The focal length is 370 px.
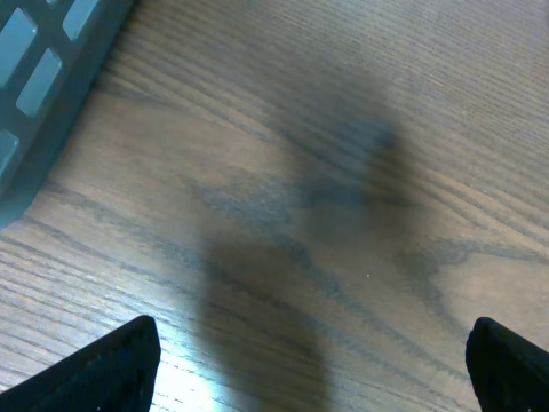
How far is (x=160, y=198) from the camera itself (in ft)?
0.632

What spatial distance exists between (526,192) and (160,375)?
22.2cm

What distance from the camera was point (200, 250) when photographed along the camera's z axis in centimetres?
18.8

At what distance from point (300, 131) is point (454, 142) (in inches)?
3.63

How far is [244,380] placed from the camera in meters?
0.177

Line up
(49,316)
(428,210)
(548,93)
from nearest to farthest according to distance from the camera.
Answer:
(49,316)
(428,210)
(548,93)

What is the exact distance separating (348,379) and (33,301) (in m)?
0.152

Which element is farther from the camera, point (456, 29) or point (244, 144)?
point (456, 29)

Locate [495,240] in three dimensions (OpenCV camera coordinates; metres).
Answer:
(0.126, 0.020, 0.200)

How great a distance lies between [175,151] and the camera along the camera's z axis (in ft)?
0.649

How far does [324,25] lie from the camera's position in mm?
220

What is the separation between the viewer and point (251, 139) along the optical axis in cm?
20.2

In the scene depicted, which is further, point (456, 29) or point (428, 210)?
point (456, 29)

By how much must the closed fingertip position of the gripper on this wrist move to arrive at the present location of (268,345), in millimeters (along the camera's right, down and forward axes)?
(-11, 34, 86)

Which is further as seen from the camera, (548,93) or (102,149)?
(548,93)

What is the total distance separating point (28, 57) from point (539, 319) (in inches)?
10.58

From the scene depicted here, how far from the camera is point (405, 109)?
0.212 m

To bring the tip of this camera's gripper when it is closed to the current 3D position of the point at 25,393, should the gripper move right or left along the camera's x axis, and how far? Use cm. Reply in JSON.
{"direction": "left", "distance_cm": 4.9}

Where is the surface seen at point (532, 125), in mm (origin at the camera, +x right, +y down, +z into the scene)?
(161, -51, 217)

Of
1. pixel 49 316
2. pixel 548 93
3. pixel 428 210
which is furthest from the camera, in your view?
pixel 548 93

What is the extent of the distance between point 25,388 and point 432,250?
0.183 meters

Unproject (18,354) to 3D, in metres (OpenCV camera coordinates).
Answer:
(-0.113, 0.066, 0.175)

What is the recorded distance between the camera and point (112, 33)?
20.2 centimetres

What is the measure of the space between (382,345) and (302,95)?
5.55 inches

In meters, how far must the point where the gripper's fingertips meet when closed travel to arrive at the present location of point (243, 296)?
0.094

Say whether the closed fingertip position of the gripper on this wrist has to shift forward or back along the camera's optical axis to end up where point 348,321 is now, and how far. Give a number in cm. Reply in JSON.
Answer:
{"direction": "forward", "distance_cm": 9.1}

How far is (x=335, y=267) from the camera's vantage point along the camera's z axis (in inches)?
7.51
